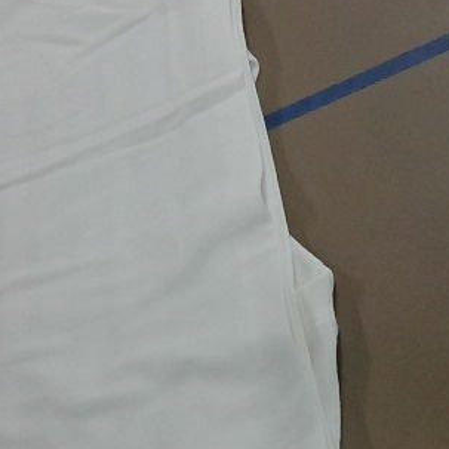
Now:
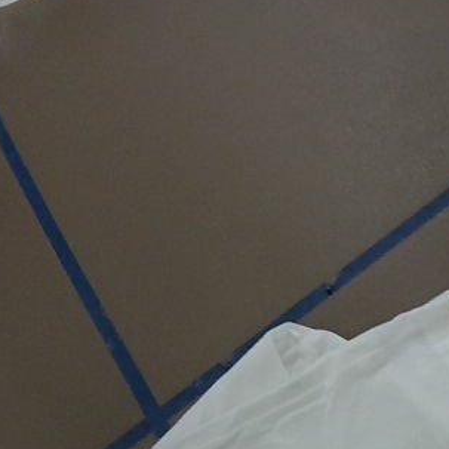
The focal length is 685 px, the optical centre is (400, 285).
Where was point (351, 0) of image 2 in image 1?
out of view
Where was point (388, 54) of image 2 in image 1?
out of view
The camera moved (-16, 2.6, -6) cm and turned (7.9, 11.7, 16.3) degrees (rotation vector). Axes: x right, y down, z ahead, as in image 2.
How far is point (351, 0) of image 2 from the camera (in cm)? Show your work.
Same point in image 1: out of view, so can't triangulate
Depth ≈ 50.2 cm
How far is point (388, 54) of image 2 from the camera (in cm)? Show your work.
Same point in image 1: out of view, so can't triangulate
Depth ≈ 47.3 cm
